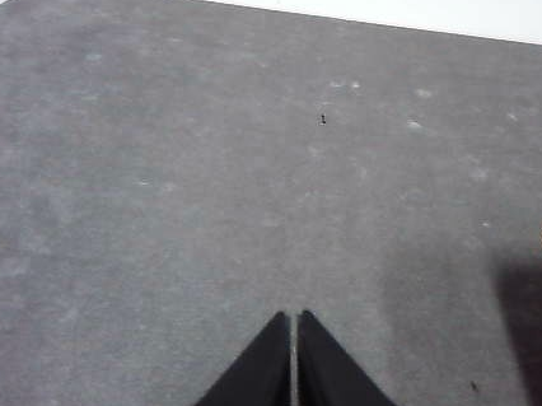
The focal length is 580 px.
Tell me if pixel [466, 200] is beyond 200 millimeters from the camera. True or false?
true
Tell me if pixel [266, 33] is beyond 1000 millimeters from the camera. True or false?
false
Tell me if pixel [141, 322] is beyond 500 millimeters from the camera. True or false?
false
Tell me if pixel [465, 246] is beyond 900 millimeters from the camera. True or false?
false
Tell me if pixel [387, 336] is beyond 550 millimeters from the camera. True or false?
false
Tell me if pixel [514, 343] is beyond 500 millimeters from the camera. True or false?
false
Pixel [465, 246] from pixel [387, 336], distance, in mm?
101 millimeters
